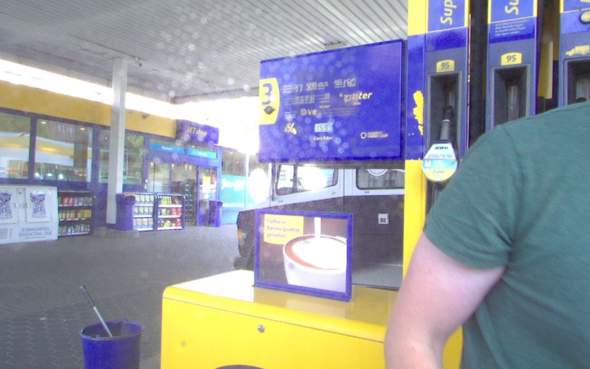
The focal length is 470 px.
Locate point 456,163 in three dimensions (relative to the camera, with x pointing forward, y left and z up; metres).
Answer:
(1.21, -0.40, 0.05)

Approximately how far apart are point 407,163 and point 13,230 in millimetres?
10347

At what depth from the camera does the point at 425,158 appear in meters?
1.20

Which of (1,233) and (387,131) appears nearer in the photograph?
(387,131)

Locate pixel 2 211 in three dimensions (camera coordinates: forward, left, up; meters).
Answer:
(9.18, 6.08, -0.53)

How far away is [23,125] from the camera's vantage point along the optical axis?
1292 cm

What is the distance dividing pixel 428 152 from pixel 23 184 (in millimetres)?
10804

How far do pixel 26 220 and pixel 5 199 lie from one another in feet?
2.12

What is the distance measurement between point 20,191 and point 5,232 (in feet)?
2.96

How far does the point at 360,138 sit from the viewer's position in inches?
50.0

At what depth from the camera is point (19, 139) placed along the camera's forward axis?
1540 cm

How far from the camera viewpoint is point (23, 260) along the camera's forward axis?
804 cm

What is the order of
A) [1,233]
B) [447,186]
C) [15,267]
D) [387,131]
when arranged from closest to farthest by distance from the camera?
[447,186]
[387,131]
[15,267]
[1,233]

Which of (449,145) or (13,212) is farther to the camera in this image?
(13,212)

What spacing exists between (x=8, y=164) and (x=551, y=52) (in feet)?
56.2

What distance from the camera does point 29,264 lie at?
7.68 m

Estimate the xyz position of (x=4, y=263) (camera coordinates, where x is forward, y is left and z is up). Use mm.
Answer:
(7649, 4999, -1313)

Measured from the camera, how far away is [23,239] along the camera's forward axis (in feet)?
31.6

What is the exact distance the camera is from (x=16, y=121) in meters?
12.1

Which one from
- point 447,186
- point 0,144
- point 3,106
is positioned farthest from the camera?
point 0,144

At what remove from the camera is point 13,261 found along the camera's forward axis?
25.5ft

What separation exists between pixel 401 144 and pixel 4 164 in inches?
661

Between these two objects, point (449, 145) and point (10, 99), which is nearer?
point (449, 145)
